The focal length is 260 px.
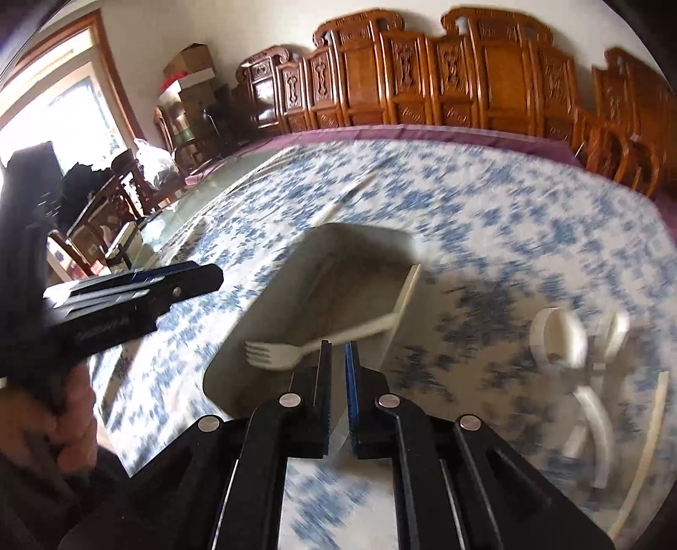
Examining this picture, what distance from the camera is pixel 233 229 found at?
1.451 feet

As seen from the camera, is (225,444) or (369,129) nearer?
(225,444)

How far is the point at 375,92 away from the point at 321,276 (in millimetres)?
1220

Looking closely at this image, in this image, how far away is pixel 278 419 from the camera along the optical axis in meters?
0.068

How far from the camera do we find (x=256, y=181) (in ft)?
1.931

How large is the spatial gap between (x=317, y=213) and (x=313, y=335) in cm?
22.2

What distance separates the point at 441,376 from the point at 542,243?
223 millimetres

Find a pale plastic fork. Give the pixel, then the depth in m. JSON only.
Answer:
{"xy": [275, 356], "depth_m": 0.218}

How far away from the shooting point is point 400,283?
0.861 ft

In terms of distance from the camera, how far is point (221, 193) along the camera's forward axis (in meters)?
0.604

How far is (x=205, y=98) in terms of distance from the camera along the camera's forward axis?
1.378 meters

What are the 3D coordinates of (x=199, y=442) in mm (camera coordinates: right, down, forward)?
(-39, 44, 56)

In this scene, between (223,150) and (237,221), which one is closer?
(237,221)

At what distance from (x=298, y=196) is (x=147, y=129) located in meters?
1.982

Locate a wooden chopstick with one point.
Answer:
(406,296)

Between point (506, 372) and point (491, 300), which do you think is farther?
point (491, 300)

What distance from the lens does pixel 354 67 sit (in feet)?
3.236

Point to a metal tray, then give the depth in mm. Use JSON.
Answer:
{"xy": [271, 296], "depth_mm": 235}

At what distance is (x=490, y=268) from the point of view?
0.250 m

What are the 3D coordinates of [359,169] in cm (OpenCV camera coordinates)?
(4.5, -23.3, 48.8)
